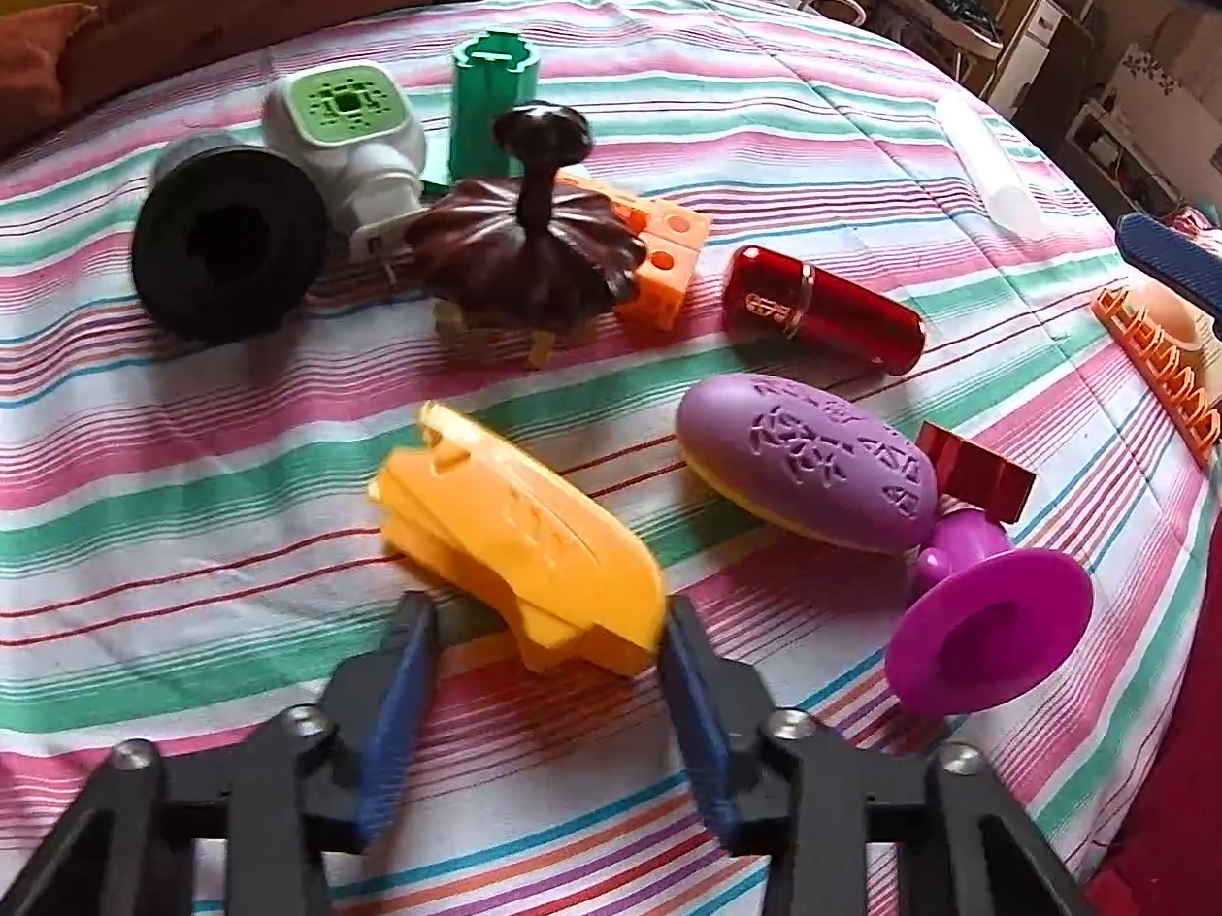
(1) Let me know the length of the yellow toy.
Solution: 67 millimeters
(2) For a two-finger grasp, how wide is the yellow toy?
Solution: 29 millimeters
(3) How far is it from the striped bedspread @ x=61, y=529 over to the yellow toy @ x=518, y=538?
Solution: 124 millimeters
